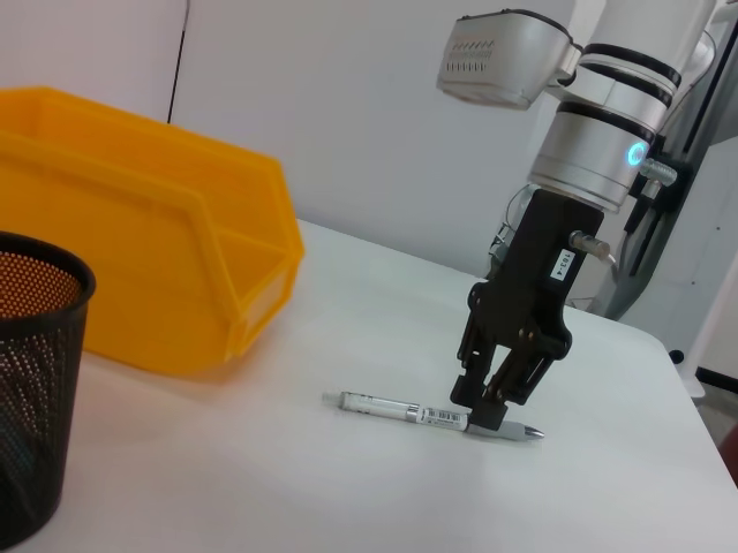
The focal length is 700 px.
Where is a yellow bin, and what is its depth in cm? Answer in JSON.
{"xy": [138, 252], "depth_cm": 38.3}
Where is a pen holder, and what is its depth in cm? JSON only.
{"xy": [28, 381], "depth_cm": 25.6}
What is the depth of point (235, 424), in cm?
39.3
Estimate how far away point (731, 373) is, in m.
2.113
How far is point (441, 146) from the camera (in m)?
0.772
